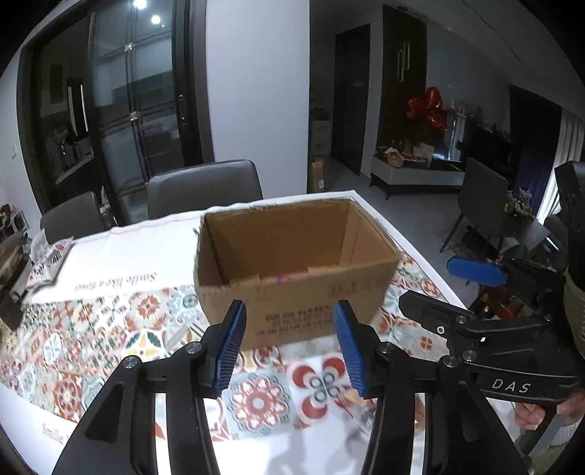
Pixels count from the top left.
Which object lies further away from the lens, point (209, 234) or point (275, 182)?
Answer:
point (275, 182)
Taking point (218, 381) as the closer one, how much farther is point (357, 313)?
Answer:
approx. 0.224 meters
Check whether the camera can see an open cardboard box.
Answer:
yes
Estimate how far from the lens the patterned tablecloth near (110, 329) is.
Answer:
approx. 0.304 meters
